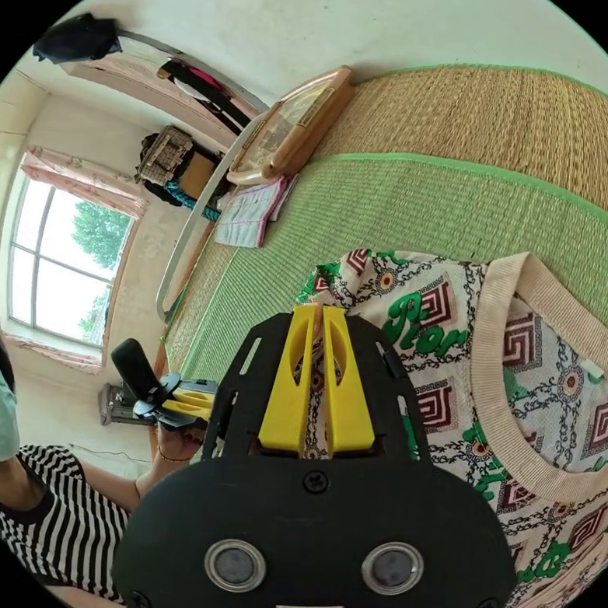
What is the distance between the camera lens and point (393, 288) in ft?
0.746

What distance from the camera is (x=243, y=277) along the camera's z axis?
509mm

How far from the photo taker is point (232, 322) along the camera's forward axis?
1.621ft

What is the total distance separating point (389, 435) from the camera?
0.057 metres

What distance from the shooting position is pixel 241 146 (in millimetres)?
758

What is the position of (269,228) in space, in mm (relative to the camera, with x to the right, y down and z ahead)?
(-80, -171, 483)

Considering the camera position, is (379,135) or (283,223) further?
(283,223)

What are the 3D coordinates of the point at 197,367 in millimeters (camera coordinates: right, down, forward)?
(-321, 186, 599)

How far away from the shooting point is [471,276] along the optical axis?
164mm

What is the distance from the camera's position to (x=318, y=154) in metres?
0.431

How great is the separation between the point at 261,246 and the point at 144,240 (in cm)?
339.4

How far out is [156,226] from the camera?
109.97 inches

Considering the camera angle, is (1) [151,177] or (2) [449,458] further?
(1) [151,177]

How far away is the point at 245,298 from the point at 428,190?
0.399m

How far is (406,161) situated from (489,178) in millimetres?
123

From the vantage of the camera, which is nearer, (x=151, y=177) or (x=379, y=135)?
(x=379, y=135)

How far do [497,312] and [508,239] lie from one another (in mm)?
75

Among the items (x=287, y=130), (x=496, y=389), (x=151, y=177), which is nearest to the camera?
(x=496, y=389)

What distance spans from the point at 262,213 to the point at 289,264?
0.190 m

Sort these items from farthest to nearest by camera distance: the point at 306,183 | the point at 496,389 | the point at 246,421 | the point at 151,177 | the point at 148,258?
the point at 148,258 > the point at 151,177 > the point at 306,183 > the point at 496,389 > the point at 246,421

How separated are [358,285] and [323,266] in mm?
72

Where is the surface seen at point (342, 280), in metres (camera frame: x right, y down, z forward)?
(0.047, -0.029, 0.263)

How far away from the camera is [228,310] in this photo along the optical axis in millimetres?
523
